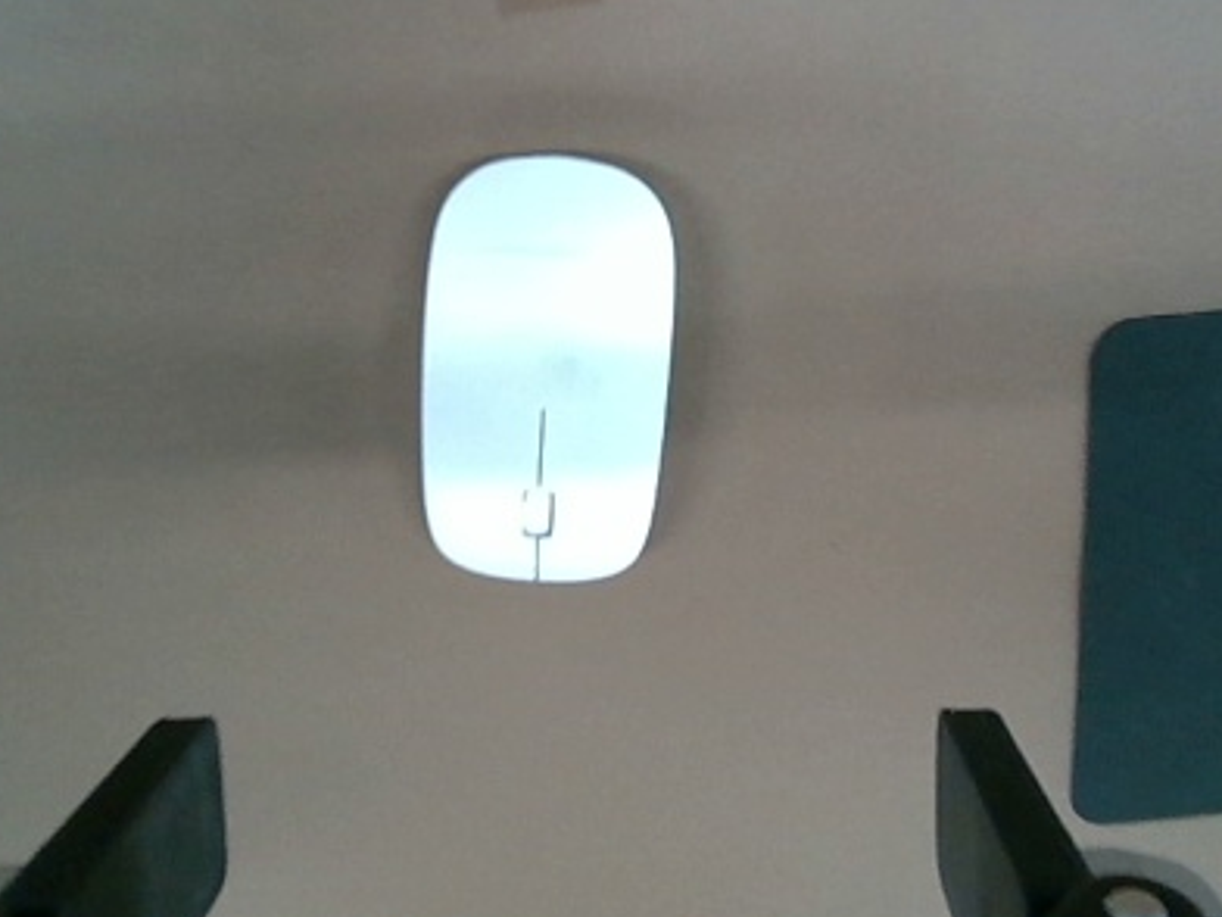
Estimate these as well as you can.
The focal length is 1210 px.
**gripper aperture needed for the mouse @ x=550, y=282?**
5.9 centimetres

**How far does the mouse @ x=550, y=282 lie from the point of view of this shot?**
28.6 centimetres

